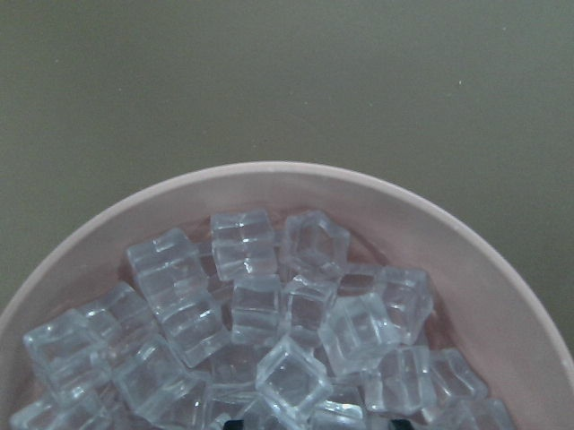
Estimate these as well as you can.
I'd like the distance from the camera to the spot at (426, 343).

18.7 cm

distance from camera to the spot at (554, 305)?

22.7 cm

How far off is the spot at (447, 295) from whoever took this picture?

17.0 cm

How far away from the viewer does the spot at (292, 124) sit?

23.7 cm

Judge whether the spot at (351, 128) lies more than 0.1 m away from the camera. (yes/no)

Yes

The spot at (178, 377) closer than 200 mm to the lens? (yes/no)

Yes

